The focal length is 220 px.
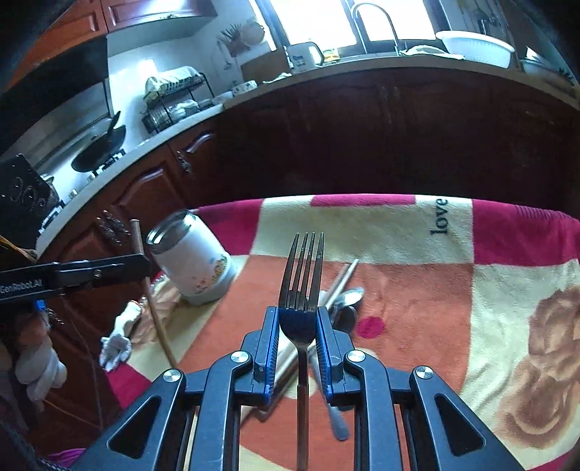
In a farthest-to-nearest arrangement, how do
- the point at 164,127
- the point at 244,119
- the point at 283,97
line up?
the point at 164,127
the point at 244,119
the point at 283,97

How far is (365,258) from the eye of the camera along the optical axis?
0.291 meters

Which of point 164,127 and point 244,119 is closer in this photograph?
point 244,119

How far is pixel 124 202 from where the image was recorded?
65.6 cm

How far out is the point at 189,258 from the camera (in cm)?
28.8

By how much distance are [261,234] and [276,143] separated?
0.826 metres

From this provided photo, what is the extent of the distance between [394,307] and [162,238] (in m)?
0.312

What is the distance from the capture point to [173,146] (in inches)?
30.95

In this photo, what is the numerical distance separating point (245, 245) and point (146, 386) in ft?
0.982

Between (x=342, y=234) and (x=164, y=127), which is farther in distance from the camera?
(x=164, y=127)

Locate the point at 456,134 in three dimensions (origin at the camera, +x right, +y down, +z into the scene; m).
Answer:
(0.624, -0.469, 0.581)

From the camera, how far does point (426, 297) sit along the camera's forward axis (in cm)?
22.6

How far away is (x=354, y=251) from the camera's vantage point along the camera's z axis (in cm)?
30.1

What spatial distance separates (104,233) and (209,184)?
562 mm

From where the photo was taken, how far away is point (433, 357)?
17.7 cm

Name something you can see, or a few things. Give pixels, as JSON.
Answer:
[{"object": "fork", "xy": [303, 268]}]

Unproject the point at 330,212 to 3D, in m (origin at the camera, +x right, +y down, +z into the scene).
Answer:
(0.058, -0.068, 0.328)

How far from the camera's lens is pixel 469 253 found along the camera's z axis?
0.216m
